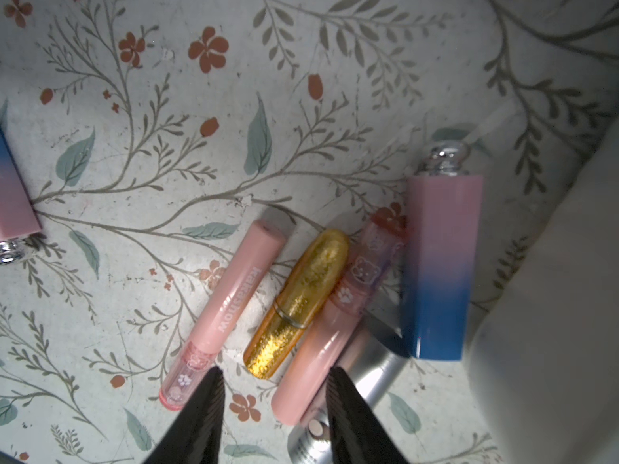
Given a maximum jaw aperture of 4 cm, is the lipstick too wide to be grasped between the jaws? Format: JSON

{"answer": false}

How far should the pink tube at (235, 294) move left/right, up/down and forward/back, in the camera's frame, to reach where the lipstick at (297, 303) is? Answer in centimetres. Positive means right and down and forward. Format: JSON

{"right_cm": 2.8, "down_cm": 0.2, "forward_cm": -0.6}

